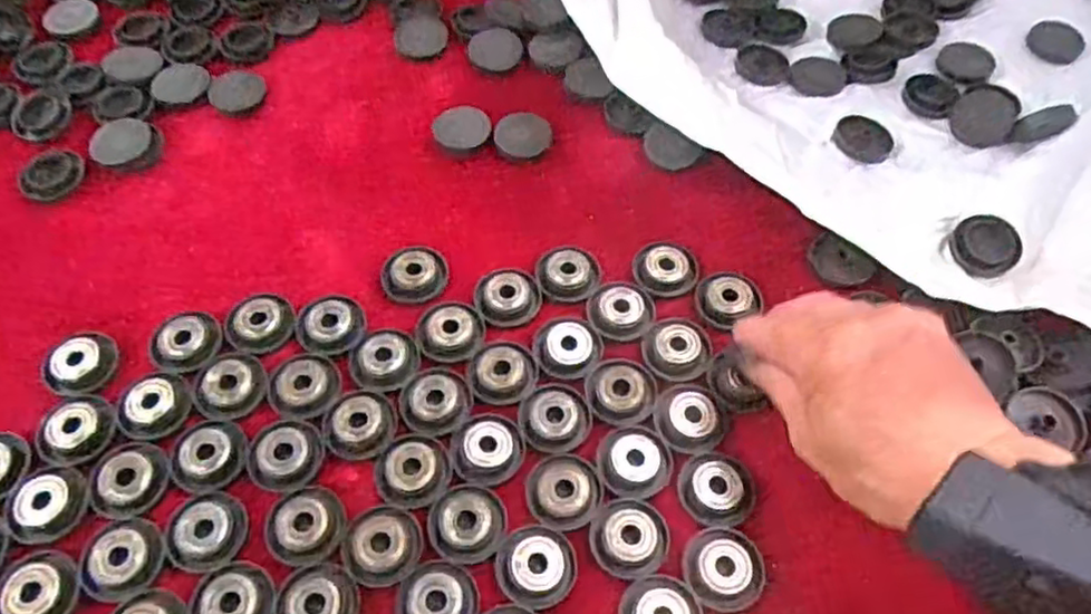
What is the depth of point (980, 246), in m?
0.39
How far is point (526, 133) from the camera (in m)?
0.44
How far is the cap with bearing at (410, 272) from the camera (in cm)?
39.3
